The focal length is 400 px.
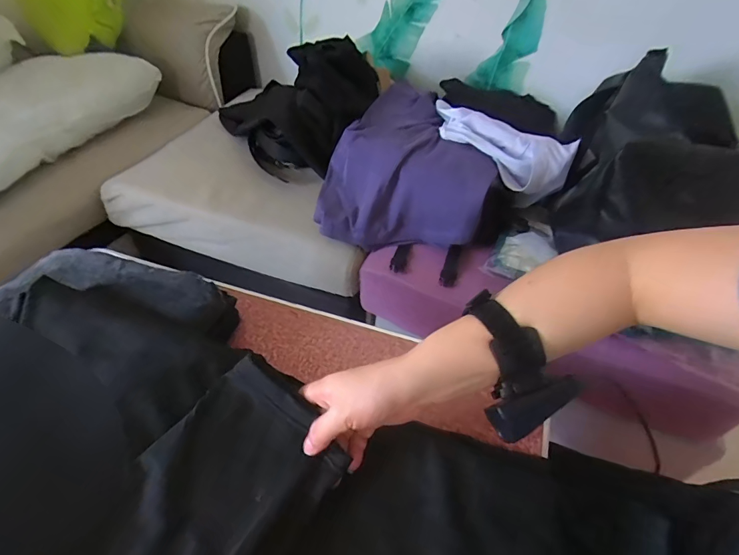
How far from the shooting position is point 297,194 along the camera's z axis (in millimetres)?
726

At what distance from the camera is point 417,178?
27.35 inches

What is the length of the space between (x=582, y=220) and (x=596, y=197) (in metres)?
0.042

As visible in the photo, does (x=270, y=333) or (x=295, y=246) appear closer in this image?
(x=270, y=333)

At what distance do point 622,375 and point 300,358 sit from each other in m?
0.446

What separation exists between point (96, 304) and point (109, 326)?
34 millimetres

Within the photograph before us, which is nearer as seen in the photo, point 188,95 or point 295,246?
point 295,246

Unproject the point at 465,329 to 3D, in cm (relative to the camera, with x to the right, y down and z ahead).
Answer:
(7.3, 4.0, 30.5)

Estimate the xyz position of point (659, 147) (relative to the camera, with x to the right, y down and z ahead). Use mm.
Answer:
(363, -163, 502)

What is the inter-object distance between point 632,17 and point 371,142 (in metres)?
0.568

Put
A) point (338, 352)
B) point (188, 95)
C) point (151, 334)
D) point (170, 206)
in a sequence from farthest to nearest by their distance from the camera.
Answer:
1. point (188, 95)
2. point (170, 206)
3. point (338, 352)
4. point (151, 334)

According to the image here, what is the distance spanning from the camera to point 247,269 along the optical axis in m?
0.799

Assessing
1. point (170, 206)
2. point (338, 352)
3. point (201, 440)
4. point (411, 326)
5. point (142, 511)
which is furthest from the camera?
point (170, 206)

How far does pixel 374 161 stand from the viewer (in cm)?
69.4

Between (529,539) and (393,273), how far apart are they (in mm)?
421

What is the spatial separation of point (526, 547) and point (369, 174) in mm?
556

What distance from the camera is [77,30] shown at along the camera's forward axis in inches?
38.86

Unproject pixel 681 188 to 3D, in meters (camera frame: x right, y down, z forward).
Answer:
(0.406, -0.116, 0.522)

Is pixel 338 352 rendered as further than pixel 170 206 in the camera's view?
No

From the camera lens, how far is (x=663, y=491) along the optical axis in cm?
36.9

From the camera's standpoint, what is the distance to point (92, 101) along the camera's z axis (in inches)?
34.88

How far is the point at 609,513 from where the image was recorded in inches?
12.57

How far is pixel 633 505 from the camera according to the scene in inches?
12.85
